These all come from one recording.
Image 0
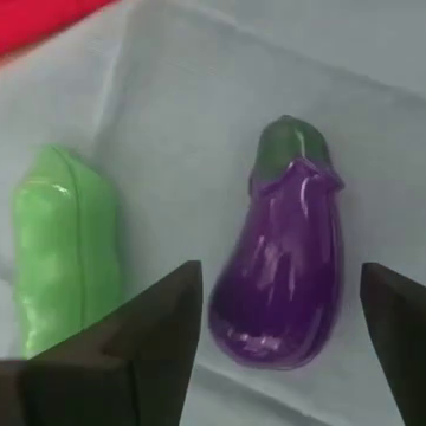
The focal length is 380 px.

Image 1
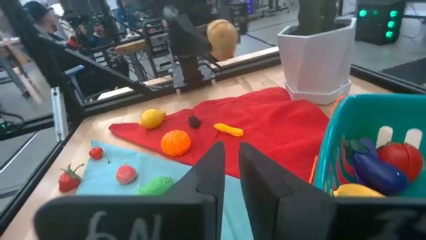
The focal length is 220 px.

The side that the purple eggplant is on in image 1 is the right.
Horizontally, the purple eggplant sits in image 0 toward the right.
